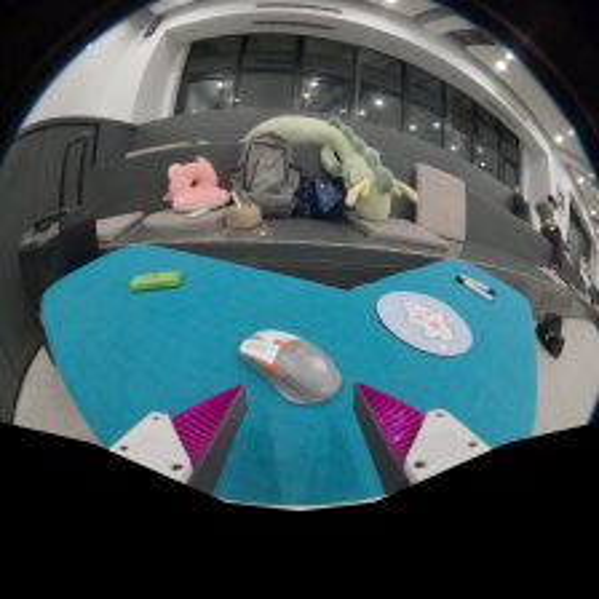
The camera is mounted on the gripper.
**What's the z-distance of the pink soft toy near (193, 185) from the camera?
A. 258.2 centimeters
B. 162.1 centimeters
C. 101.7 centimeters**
C.

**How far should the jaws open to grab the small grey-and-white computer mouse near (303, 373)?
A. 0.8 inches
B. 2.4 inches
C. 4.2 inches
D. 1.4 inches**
B.

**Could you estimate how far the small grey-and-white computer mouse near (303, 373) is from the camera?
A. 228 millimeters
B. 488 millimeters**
A.

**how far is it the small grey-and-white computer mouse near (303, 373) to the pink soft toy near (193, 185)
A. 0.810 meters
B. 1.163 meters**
B.

